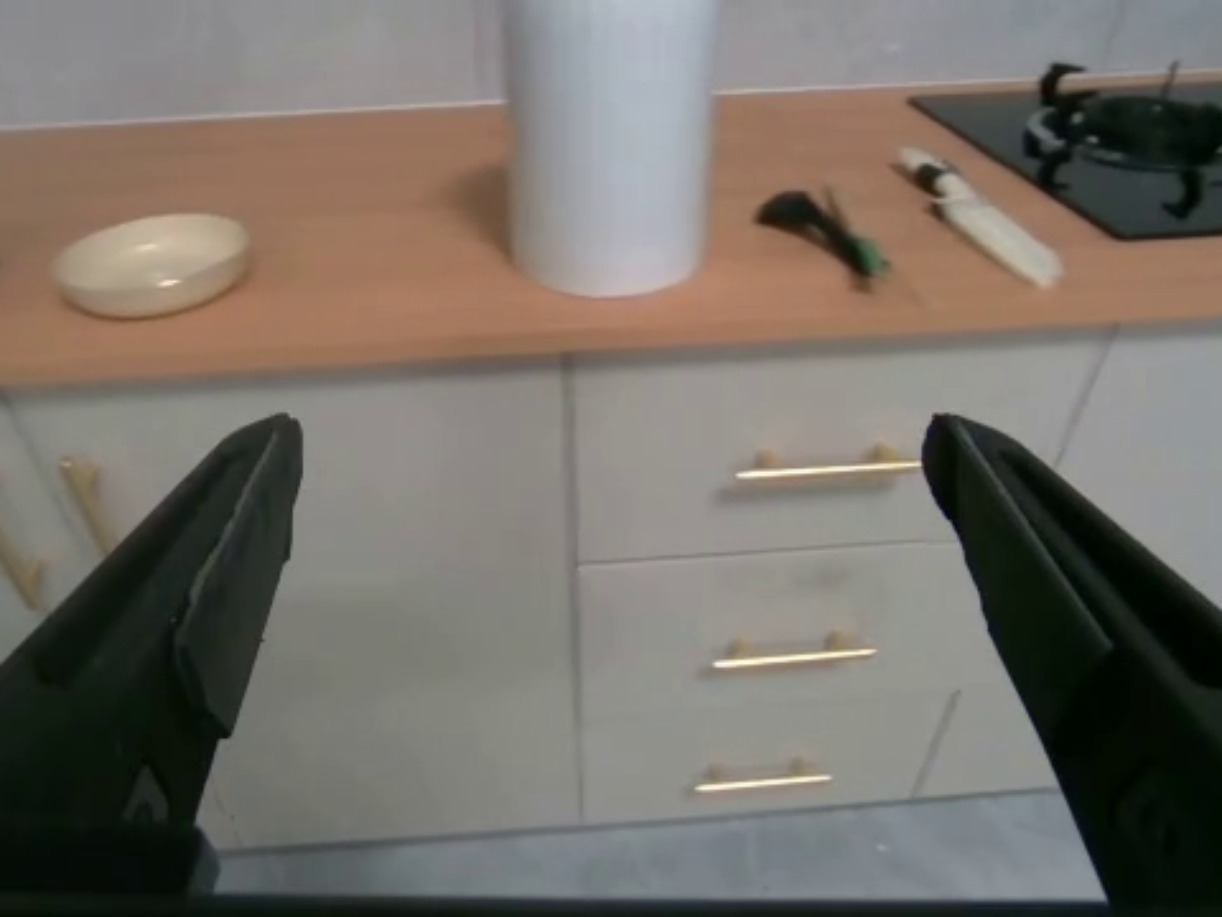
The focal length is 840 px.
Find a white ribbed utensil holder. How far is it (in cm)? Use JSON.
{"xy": [612, 141], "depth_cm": 49.0}
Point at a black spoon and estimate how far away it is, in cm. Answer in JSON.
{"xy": [803, 217], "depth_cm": 62.0}
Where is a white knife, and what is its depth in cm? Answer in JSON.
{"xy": [978, 215], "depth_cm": 62.6}
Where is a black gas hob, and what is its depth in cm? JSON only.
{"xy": [1172, 128], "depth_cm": 76.2}
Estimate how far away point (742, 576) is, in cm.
68.3
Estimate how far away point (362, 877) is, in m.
0.972
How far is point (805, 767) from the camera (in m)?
0.860
